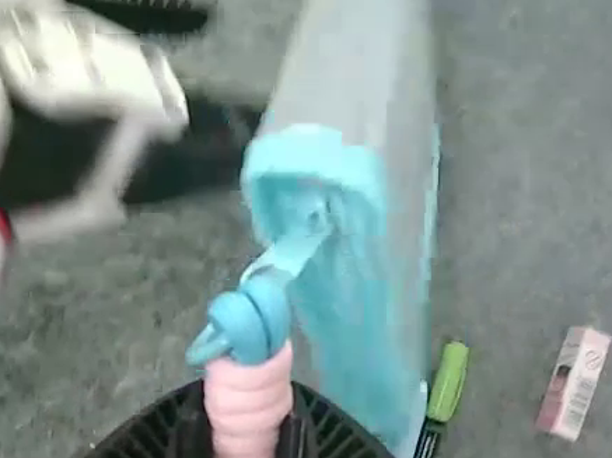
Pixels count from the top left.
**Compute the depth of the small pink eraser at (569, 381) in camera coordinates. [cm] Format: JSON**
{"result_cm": 34.0}

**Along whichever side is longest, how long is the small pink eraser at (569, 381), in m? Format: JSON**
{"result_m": 0.064}

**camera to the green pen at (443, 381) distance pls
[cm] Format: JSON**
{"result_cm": 32.5}

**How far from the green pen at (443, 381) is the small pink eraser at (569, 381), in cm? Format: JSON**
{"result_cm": 7.3}

